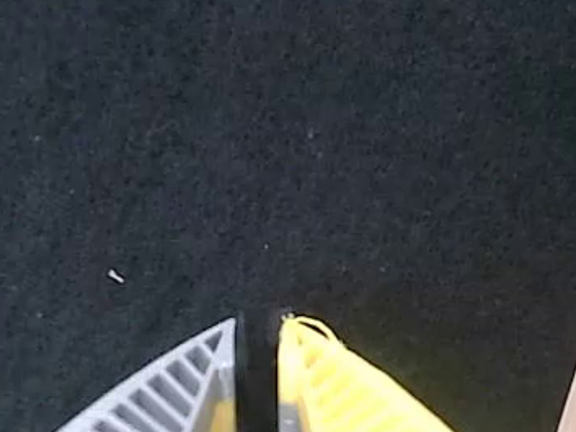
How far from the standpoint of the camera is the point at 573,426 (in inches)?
5.48

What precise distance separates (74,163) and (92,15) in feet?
0.096

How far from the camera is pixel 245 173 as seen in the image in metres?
0.144

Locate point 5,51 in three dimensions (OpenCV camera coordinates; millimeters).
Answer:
(-54, -31, 142)

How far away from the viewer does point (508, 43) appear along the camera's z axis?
0.499ft

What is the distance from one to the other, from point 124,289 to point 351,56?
6.4cm

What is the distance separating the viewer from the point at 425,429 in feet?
0.336

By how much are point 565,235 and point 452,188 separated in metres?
0.024

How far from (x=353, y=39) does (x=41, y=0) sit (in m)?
0.061

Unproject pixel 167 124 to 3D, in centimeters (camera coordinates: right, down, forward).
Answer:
(-2.3, -1.8, 14.3)

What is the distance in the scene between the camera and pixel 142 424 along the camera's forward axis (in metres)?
0.102

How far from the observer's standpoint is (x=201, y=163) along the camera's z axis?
0.470ft

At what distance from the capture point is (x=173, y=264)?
14.1 cm

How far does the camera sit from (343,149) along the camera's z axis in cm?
14.6

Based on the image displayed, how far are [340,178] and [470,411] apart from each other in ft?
0.169

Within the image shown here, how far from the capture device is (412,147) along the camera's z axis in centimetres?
14.8

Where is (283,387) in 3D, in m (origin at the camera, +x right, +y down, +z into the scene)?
(-0.001, 0.028, 0.123)

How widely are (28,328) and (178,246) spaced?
0.031 m
